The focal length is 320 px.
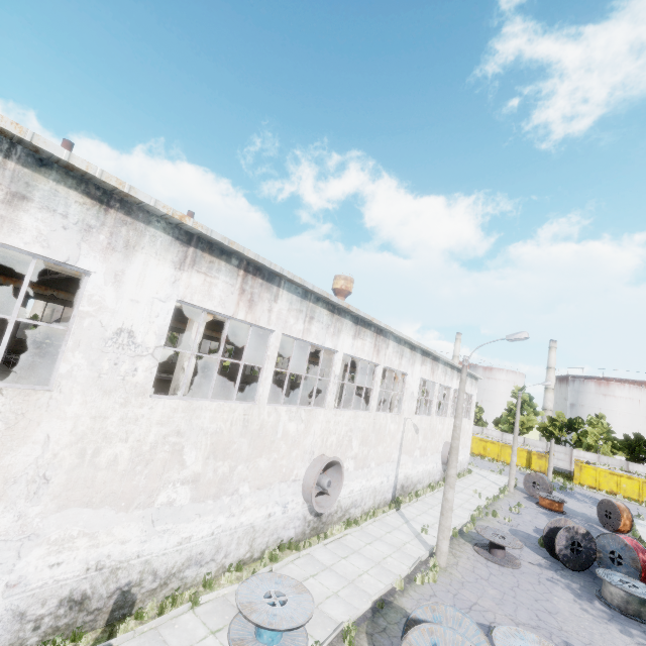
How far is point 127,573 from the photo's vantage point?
8055 mm

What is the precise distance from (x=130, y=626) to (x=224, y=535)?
119 inches

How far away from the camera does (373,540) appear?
14695 mm

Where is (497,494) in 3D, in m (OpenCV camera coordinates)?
(14.58, 14.33, 27.05)

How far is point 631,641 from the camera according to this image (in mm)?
11117

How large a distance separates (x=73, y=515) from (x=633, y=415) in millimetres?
90246

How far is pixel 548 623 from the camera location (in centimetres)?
1121

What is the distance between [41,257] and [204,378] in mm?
24606

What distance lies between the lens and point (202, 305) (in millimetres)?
9250

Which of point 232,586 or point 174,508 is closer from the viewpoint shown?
point 174,508

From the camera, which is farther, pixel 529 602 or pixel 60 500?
pixel 529 602

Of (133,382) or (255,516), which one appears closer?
(133,382)

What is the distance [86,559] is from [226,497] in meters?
3.73

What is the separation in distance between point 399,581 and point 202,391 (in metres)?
23.0

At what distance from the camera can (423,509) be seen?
65.8 ft

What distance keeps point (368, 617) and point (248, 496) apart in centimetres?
508

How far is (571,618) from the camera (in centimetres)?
1177

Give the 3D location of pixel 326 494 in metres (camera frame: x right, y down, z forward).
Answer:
(0.16, 7.54, 14.23)

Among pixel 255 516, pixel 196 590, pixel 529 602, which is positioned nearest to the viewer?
pixel 196 590

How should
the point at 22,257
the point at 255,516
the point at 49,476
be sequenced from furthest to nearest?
the point at 255,516 → the point at 22,257 → the point at 49,476

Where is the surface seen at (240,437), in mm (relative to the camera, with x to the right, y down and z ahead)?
(-2692, 3749, 10570)

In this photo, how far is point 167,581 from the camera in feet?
29.1

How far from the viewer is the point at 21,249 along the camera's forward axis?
6305mm
